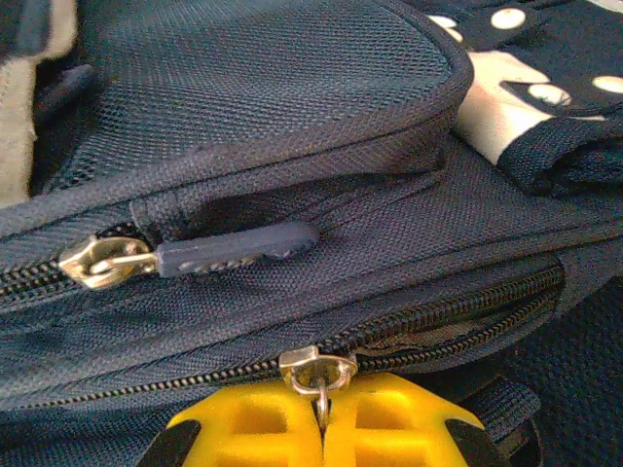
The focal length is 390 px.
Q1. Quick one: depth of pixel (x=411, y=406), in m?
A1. approx. 0.068m

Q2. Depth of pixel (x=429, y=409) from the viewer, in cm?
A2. approx. 6.6cm

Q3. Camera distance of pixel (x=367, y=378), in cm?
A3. approx. 7.8cm

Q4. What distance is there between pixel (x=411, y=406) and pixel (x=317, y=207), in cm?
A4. approx. 4.5cm

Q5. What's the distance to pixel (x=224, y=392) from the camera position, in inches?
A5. approx. 2.9in

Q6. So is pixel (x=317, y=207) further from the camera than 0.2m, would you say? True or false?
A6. false

